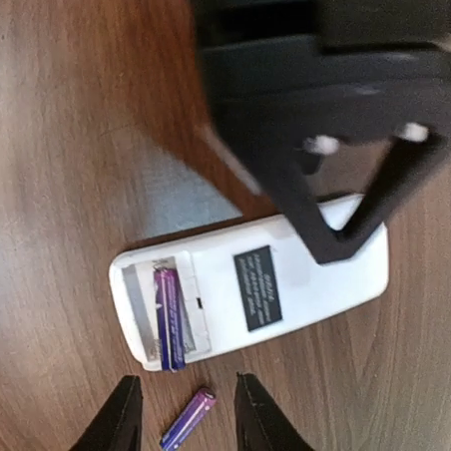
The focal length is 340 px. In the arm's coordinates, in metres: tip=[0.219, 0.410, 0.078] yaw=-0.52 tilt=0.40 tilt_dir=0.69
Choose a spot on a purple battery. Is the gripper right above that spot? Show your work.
Purple battery: pixel (166, 276)
Where the gripper would land: (174, 342)
Gap right in the picture ≈ -0.002 m
Gap up in the picture ≈ 0.025 m
Picture right, in the arm's axes = (cos(yaw), sin(yaw)) = (cos(-0.52), sin(-0.52)) = (0.868, -0.497)
Picture up, in the arm's axes = (-sin(yaw), cos(yaw)) = (0.497, 0.868)
Move = gap right · picture right + gap up · picture up = -0.002 · (0.868, -0.497) + 0.025 · (0.497, 0.868) = (0.011, 0.023) m
Target = tip + move = (0.219, 0.410) + (0.011, 0.023) = (0.230, 0.433) m
Distance to move = √(0.011² + 0.023²) = 0.025 m
Lined up (within 0.02 m)? 0.025 ≥ 0.02, so no
